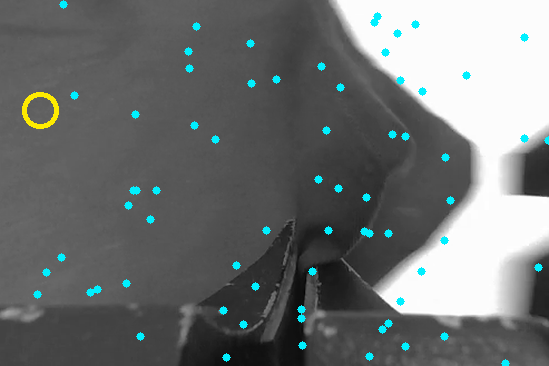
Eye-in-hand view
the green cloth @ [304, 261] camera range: 10.4cm
